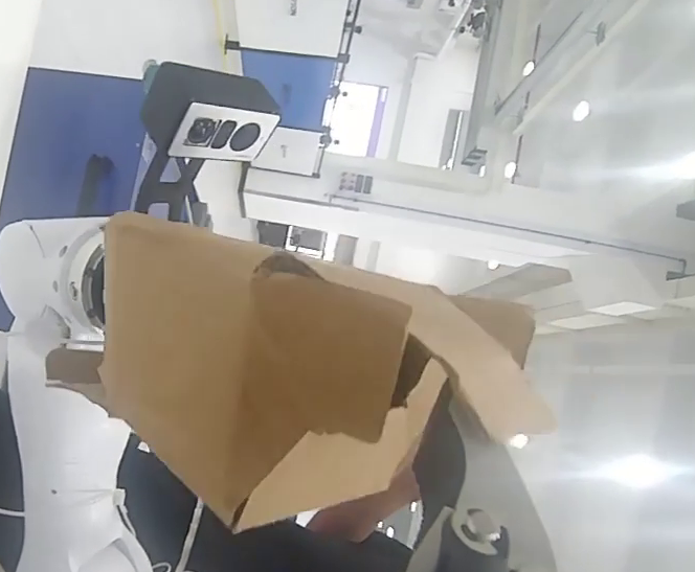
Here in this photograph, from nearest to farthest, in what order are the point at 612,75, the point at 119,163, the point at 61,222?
the point at 61,222
the point at 119,163
the point at 612,75

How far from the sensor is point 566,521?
639.6 cm

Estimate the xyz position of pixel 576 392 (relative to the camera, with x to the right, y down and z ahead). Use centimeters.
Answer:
(294.2, 142.6, 735.5)

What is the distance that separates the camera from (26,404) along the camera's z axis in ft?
1.110

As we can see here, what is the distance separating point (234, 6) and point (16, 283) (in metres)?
4.691

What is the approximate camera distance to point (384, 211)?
6588 mm

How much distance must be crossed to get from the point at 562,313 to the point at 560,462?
1900 mm

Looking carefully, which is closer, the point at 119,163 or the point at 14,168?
the point at 14,168

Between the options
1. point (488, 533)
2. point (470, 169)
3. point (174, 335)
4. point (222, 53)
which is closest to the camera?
point (488, 533)

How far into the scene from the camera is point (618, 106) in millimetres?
6044

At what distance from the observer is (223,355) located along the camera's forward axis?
5.16 inches

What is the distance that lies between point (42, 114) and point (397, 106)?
22.446ft

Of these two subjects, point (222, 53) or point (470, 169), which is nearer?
point (222, 53)

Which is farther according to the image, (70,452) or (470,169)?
(470,169)

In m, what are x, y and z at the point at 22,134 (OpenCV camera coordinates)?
(-0.437, -0.219, 0.629)

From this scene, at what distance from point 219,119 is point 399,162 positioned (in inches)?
257.47

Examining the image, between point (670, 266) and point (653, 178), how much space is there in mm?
1313

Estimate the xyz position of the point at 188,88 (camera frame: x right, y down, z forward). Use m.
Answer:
(-0.073, -0.093, 0.237)

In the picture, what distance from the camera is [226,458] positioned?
13.3 cm

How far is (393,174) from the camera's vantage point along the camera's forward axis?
21.738ft

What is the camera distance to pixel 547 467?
7010mm

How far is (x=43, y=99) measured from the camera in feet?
2.144

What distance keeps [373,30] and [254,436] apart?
7.426 m
